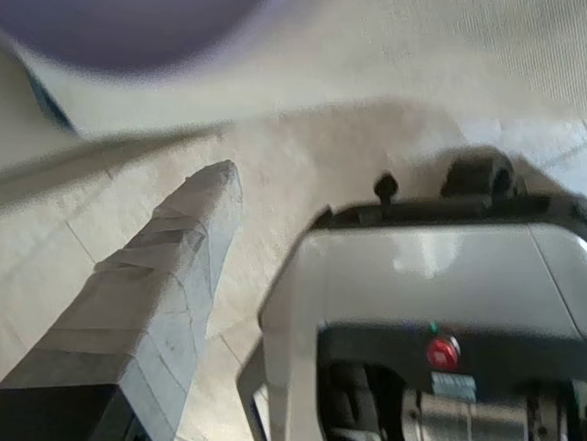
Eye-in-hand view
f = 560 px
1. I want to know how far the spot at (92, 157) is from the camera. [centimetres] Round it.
It's 32 centimetres away.
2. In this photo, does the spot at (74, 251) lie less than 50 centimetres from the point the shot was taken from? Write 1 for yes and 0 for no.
0
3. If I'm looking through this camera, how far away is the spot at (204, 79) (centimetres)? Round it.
Looks like 20 centimetres.
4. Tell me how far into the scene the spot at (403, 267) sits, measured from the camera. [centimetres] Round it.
Somewhere near 46 centimetres.
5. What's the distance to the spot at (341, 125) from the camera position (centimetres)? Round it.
72 centimetres, roughly.
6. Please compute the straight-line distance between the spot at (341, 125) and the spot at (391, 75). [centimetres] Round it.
56 centimetres or so.
